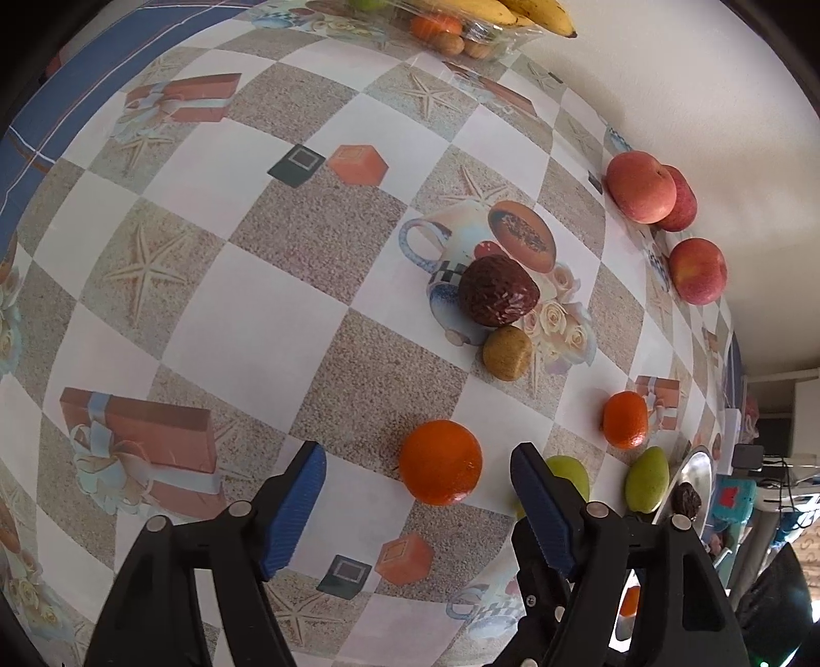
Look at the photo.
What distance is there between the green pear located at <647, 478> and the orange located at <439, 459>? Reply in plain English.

Approximately 18.1 centimeters.

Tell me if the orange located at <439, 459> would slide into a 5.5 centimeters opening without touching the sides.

yes

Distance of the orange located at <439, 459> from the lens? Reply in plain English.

Maybe 11.8 centimeters.

